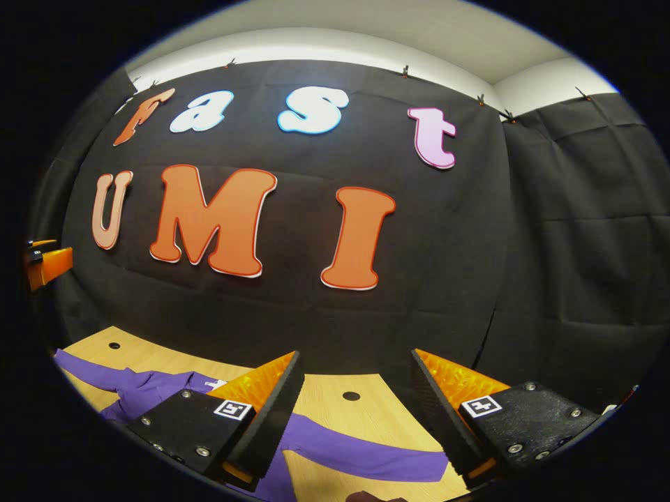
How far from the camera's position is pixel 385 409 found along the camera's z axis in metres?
0.446

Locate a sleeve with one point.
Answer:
[364, 452]

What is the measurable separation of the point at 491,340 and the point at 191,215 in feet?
3.367

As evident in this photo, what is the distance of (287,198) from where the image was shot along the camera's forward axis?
52.2 centimetres

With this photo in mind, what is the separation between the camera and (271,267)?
0.545 m

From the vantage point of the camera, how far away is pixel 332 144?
0.520 m

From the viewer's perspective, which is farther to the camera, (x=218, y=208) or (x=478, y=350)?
(x=478, y=350)

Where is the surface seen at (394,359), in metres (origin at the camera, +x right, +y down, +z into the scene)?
(0.194, 0.412, 0.648)

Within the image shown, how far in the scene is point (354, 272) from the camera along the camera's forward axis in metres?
0.576

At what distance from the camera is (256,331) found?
57.4cm

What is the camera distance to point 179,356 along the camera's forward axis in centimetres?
52.7

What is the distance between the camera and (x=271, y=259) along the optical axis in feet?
1.774

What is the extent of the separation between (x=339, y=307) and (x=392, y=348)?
251mm

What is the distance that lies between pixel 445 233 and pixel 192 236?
69.8 cm

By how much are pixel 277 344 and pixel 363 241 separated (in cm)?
41.9

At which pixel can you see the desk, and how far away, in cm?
(364, 411), 43.8 cm

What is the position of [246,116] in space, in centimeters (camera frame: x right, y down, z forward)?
(-25.6, -42.5, 48.0)

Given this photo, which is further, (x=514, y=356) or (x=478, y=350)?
(x=478, y=350)

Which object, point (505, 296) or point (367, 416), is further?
point (505, 296)
